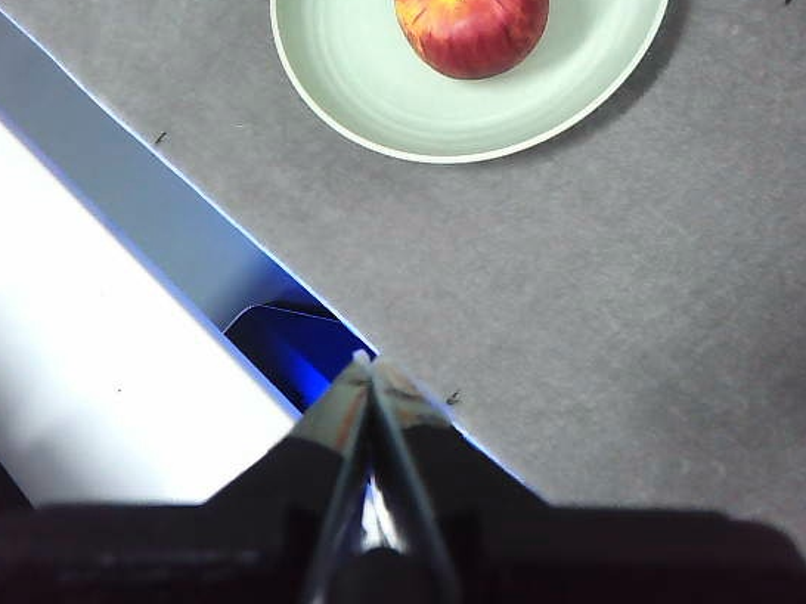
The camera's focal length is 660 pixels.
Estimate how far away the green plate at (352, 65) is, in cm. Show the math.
Physical size ~ 19.3 cm
Opposite edges: (273, 28), (657, 28)
Size in the image = 657 - 273 = 384 px
Depth = focal length * physical size / size in the image = 660 * 19.3 / 384 = 33.2 cm
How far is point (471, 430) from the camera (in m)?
0.31
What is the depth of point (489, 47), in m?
0.30
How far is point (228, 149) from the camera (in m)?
0.38
